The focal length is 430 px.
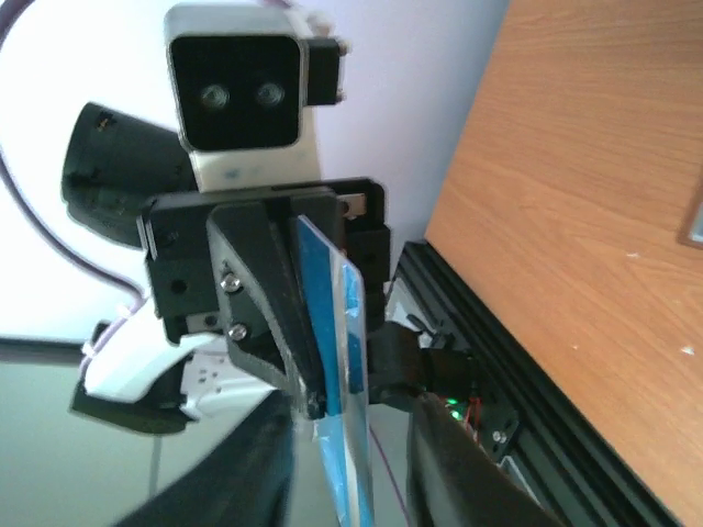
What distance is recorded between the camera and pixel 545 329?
0.413m

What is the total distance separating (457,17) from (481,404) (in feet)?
1.756

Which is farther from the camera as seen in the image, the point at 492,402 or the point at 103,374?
the point at 492,402

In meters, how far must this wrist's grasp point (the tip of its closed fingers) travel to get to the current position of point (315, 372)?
0.015

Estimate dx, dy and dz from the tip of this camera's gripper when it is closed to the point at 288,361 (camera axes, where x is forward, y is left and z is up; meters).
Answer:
(0.016, 0.018, 0.006)

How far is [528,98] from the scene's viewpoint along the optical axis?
1.614 feet

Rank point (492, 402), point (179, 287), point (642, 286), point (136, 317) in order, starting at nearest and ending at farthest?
point (179, 287) < point (642, 286) < point (136, 317) < point (492, 402)

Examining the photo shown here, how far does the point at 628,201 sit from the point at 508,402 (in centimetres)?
22.2

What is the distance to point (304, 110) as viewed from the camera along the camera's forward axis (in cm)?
15.4

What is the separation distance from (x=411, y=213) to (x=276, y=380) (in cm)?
64.7

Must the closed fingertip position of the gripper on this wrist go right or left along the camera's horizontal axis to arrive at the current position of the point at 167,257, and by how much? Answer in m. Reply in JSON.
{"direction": "left", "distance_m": 0.069}

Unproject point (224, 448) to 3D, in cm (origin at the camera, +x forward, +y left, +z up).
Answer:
(6.4, 1.9, -2.8)

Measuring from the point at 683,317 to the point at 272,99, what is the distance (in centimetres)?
31.0

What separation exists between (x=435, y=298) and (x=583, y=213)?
0.884 ft

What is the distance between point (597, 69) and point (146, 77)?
0.527 metres

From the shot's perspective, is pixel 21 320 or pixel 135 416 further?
pixel 21 320

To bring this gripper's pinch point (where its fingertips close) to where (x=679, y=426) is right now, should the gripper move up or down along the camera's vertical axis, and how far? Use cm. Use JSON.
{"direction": "down", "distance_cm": 7.8}

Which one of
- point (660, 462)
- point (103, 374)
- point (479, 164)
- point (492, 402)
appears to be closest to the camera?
point (660, 462)

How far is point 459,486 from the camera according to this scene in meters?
0.061

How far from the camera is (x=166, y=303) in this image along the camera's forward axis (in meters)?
0.170

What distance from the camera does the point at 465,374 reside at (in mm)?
485

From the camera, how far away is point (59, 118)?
0.561 meters

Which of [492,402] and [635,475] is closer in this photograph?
[635,475]

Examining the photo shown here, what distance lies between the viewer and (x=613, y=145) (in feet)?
1.219

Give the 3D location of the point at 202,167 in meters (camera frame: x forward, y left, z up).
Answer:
(0.162, 0.056, 0.036)

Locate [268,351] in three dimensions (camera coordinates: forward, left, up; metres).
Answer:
(0.144, 0.028, -0.030)

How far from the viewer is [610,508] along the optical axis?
323 mm
